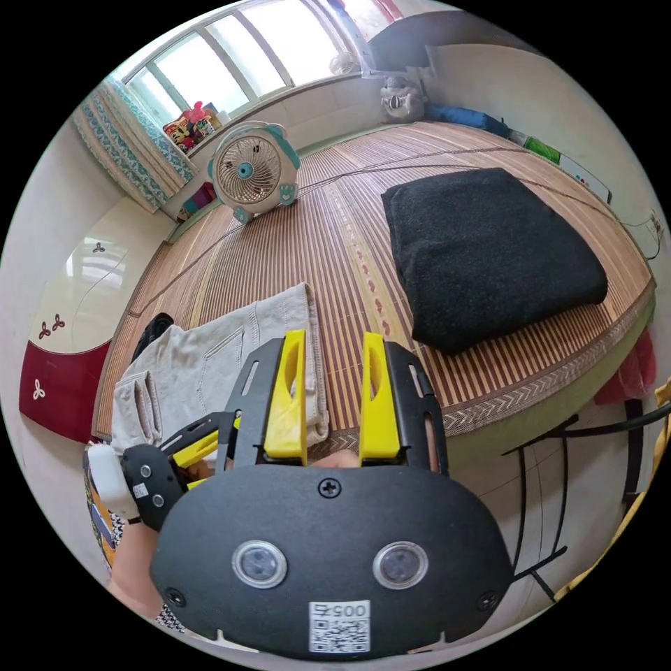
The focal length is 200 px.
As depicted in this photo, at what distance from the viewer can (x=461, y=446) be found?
0.190 metres

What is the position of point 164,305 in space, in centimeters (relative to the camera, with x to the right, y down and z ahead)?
(-80.9, -15.7, 69.2)

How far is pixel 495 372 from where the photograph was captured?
20.5 cm

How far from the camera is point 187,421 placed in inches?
13.76

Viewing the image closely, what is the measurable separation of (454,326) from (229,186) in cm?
82.2

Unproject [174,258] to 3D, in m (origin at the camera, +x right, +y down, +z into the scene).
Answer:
(-1.093, -0.536, 0.970)

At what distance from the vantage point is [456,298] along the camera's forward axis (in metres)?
0.213

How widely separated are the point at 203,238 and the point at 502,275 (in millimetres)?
1265

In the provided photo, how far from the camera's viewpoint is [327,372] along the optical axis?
11.55 inches

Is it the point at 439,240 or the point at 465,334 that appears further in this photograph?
the point at 439,240

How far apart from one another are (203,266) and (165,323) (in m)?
0.271

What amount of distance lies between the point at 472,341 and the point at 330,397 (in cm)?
20.4

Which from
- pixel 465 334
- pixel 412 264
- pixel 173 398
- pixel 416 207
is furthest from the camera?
pixel 173 398

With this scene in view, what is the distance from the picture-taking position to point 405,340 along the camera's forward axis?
10.66 inches

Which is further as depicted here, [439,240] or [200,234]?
[200,234]

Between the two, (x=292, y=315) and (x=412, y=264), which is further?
(x=292, y=315)

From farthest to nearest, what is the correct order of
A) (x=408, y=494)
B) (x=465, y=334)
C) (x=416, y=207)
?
(x=416, y=207), (x=465, y=334), (x=408, y=494)

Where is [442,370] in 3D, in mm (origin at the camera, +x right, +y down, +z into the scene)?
(134, 39, 230)

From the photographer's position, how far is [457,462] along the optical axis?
182 mm

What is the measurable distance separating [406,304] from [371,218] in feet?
0.806

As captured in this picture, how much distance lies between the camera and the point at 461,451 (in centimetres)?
18.8

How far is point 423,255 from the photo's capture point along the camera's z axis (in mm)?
250

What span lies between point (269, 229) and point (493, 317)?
2.104 feet
